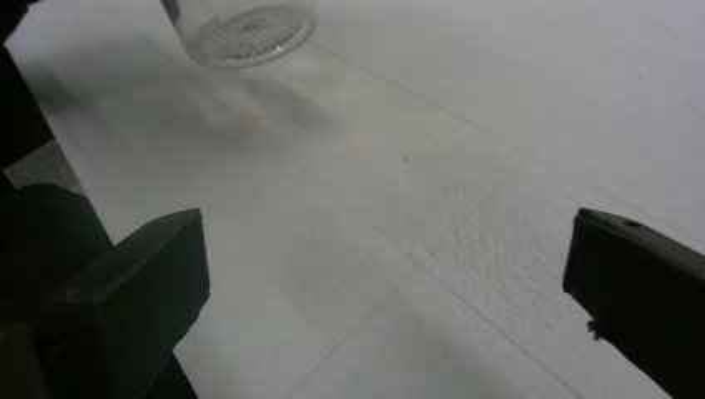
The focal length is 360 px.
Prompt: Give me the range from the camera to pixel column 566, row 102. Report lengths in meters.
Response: Looks like 0.22 meters.

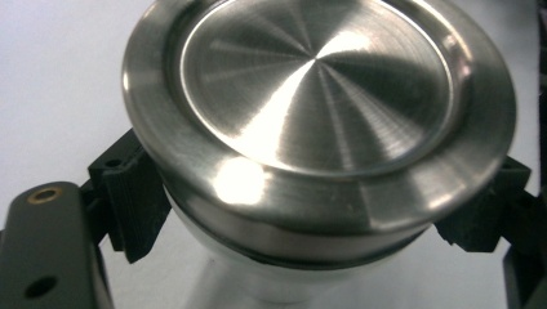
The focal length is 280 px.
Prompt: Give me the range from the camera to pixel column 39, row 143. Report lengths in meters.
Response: Looks like 0.17 meters.

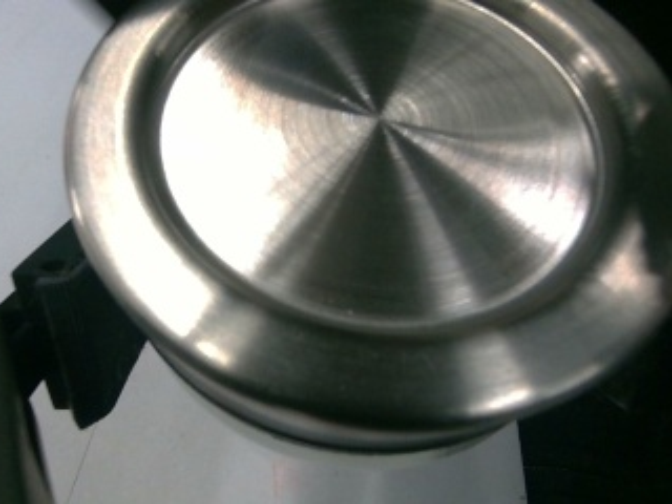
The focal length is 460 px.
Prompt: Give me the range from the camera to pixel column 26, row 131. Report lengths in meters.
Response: Looks like 0.31 meters.

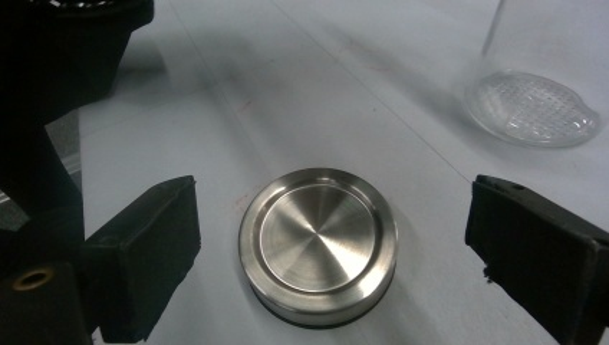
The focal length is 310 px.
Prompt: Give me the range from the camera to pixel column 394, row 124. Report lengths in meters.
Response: Looks like 0.20 meters.

